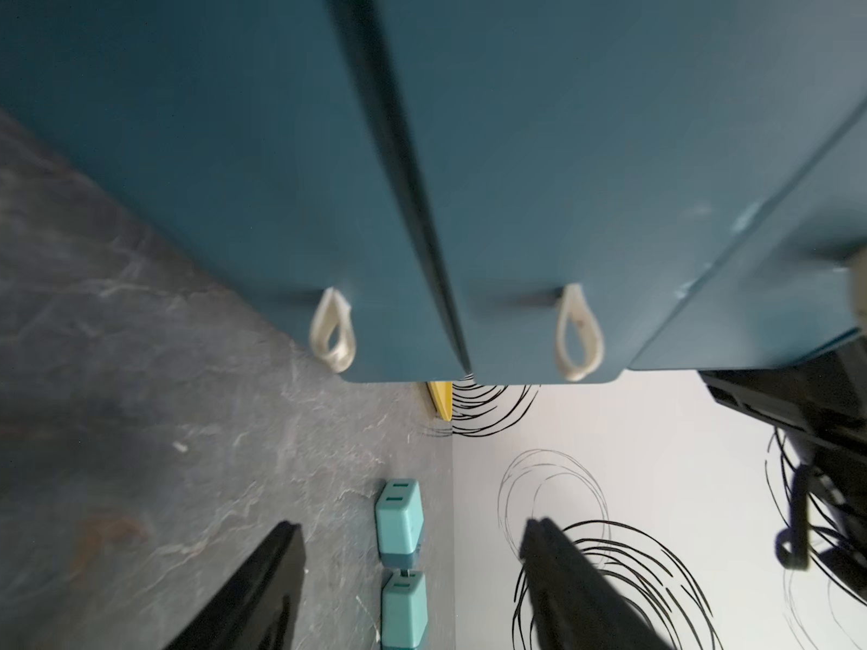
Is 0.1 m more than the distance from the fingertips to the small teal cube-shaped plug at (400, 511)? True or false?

False.

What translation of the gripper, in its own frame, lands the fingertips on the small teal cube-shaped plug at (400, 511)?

Left 0.009 m / down 0.130 m / forward 0.109 m.

